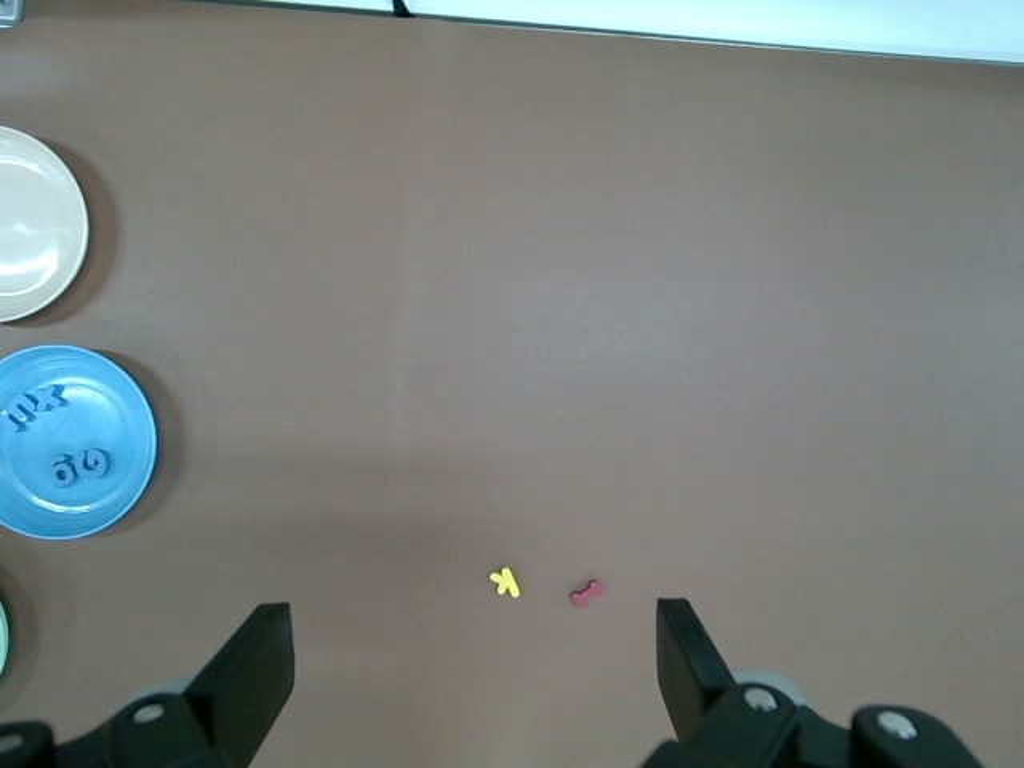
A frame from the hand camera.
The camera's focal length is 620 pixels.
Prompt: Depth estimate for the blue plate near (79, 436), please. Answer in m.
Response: 0.641 m

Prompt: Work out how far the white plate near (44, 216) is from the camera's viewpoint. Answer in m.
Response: 0.635 m

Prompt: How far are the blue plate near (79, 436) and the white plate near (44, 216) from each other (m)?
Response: 0.230 m

